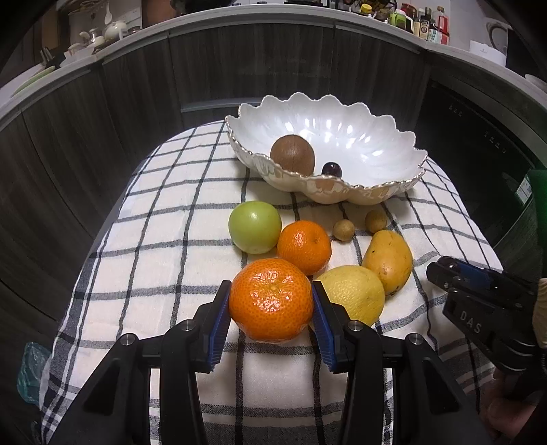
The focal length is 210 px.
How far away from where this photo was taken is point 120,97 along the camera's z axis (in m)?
0.604

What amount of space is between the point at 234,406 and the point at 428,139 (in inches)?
37.27

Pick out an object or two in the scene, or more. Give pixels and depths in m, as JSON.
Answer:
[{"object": "small dark plum", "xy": [332, 169], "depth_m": 0.244}, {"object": "lemon", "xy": [354, 294], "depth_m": 0.120}, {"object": "green apple", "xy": [255, 227], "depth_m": 0.173}, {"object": "scalloped white bowl", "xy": [342, 137], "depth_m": 0.345}, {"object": "mango", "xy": [390, 262], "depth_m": 0.156}, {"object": "brown kiwi", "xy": [292, 156], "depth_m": 0.225}]

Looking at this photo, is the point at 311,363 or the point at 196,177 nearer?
the point at 311,363

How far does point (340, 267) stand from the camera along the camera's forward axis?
0.469ft

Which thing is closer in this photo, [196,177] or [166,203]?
[166,203]

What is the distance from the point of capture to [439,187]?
0.281 metres

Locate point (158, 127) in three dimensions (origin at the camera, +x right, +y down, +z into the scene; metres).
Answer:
(-0.506, -0.468, 0.760)

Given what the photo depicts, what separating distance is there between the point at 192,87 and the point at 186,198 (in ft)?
2.215

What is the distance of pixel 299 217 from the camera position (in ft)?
0.770

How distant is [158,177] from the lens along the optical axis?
287 millimetres

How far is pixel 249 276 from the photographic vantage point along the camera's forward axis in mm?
102

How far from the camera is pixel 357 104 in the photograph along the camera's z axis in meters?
0.324

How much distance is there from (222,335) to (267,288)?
31mm

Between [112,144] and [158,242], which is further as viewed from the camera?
[112,144]

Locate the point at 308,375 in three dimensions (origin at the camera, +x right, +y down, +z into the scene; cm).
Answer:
(2.8, 10.7, 13.0)

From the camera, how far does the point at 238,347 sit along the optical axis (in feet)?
0.478

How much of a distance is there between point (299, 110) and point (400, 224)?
0.893 ft
